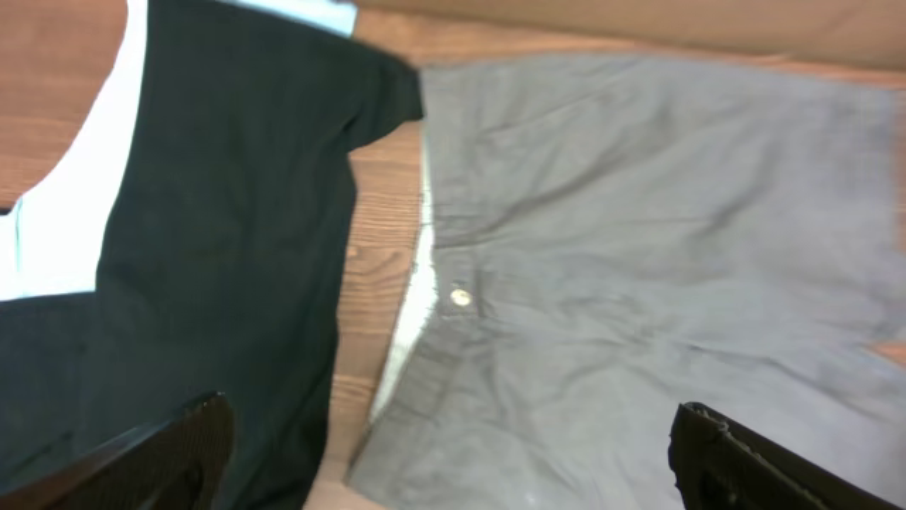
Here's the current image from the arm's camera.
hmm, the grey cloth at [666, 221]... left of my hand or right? right
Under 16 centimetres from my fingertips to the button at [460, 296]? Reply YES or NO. NO.
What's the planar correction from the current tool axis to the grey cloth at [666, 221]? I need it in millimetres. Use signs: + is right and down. (216, 102)
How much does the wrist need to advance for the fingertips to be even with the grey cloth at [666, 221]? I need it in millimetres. 367
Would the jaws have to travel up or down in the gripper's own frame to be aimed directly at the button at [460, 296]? down
